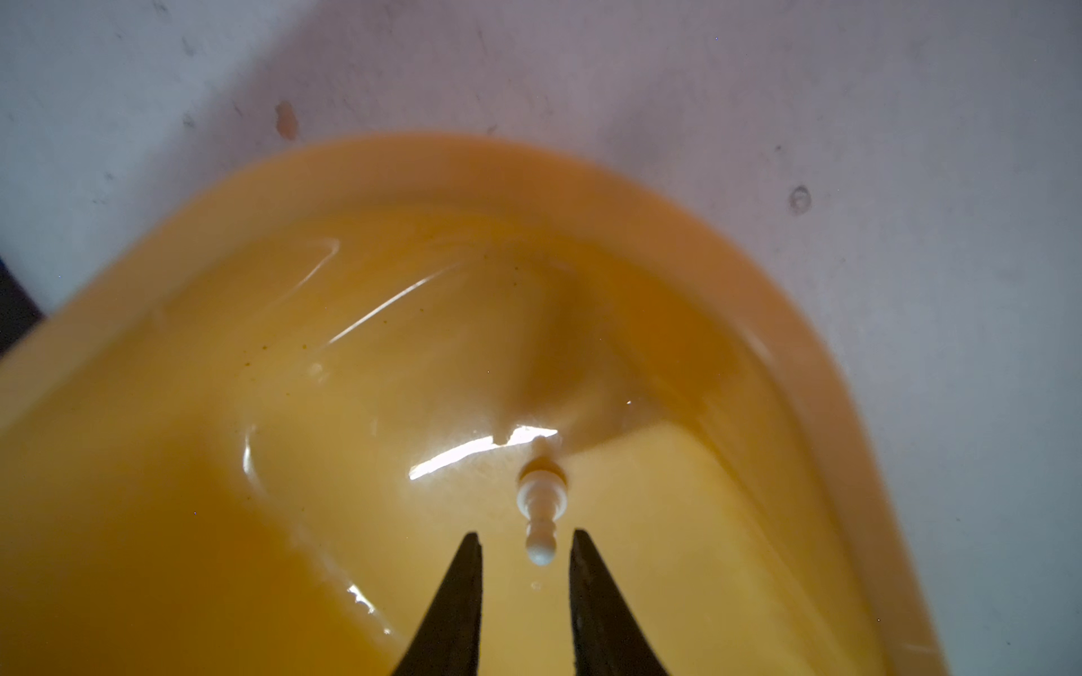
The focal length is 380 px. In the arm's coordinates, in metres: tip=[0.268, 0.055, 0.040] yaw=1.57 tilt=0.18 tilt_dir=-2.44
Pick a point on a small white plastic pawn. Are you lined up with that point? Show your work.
Small white plastic pawn: at (542, 489)
Going straight down, the gripper lands at: (523, 511)
Gap right in the picture ≈ 0.005 m
Gap up in the picture ≈ 0.002 m
Picture right, in the arm's axes = (cos(yaw), sin(yaw)) = (cos(1.57), sin(1.57)) = (0.001, 1.000)
Picture up, in the arm's axes = (-sin(yaw), cos(yaw)) = (-1.000, 0.001)
Move = gap right × picture right + gap up × picture up = 0.005 × (0.001, 1.000) + 0.002 × (-1.000, 0.001) = (-0.002, 0.005) m
New position = tip + move = (0.268, 0.055) + (-0.002, 0.005) = (0.266, 0.060) m
Distance to move = √((-0.002)² + 0.005²) = 0.005 m
Lined up (within 0.02 m)? 0.005 < 0.02, so yes
